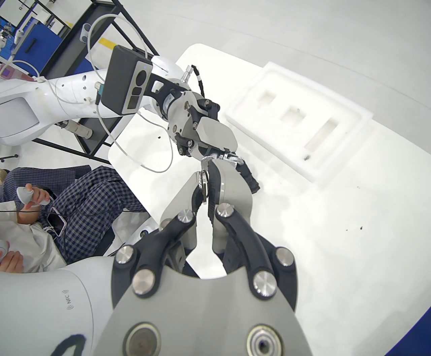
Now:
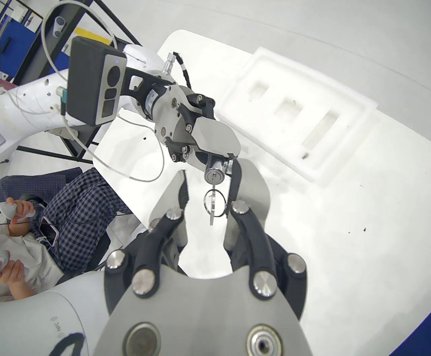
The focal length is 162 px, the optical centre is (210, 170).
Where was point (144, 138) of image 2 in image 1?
[159, 137]
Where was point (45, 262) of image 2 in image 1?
[49, 251]
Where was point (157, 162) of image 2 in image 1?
[169, 159]
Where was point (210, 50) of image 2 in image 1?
[224, 62]
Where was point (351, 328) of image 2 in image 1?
[348, 325]
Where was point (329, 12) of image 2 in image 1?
[334, 34]
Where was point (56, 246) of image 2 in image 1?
[62, 236]
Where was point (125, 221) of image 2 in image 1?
[128, 221]
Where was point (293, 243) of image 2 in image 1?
[292, 239]
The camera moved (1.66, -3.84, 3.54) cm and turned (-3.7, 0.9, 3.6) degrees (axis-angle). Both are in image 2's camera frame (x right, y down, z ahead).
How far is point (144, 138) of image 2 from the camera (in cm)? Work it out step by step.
Match in image 1: (159, 137)
Lens distortion: small
Corrected for the turn = (159, 137) rotated by (3.7, -0.9, -3.6) degrees = (153, 129)
Disparity in x = 153 - 144 = 9 px, too small to triangulate
Depth by eye ≈ 54.0 cm
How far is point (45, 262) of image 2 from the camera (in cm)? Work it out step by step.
Match in image 1: (49, 251)
Lens distortion: too large to triangulate
Depth by eye ≈ 61.2 cm
